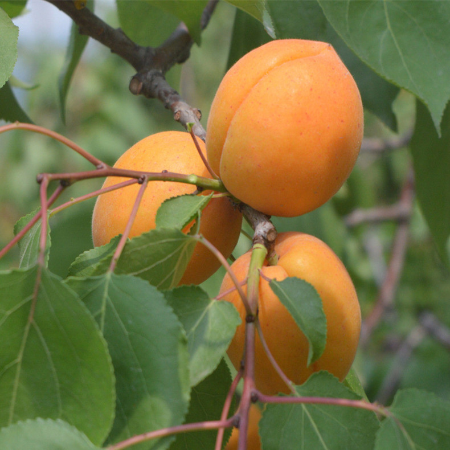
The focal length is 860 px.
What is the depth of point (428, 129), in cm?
32.7
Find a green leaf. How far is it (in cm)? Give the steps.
Position in the image: (147, 258)
Opposite edges: (72, 269), (191, 252)
Apparent size = sqrt((191 - 72)**2 + (269 - 252)**2) = 120 px
Actual size ~ 3.1 cm
Distance from the camera = focal length * actual size / apparent size = 860 * 3.1 / 120 = 22.2 cm
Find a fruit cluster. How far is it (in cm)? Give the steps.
Position in the image: (271, 176)
Opposite edges: (257, 50), (274, 392)
Apparent size = sqrt((274 - 257)**2 + (392 - 50)**2) = 342 px
Actual size ~ 9.4 cm
Distance from the camera = focal length * actual size / apparent size = 860 * 9.4 / 342 = 23.6 cm
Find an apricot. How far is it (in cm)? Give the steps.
Position in the image: (285, 126)
Opposite edges: (264, 212), (307, 41)
Apparent size = sqrt((307 - 264)**2 + (212 - 41)**2) = 176 px
Actual size ~ 4.8 cm
Distance from the camera = focal length * actual size / apparent size = 860 * 4.8 / 176 = 23.5 cm
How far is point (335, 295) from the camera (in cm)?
22.9
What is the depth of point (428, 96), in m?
0.24
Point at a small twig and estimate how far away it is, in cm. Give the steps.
Position in the image: (129, 225)
Opposite edges: (110, 271), (146, 178)
Apparent size = sqrt((146 - 110)**2 + (271 - 178)**2) = 100 px
Actual size ~ 2.5 cm
Distance from the camera = focal length * actual size / apparent size = 860 * 2.5 / 100 = 21.5 cm
